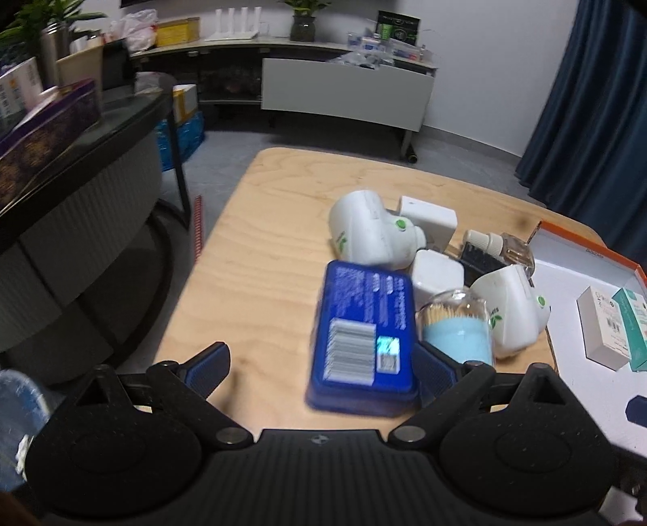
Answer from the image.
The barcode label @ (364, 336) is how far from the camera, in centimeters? 14.2 centimeters
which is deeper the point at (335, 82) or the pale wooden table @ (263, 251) the point at (335, 82)
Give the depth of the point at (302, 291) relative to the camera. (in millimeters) 185 millimeters
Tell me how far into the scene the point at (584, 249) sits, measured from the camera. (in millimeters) 221 millimeters
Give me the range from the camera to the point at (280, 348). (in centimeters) 15.9 centimeters
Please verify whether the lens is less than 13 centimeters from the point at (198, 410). yes
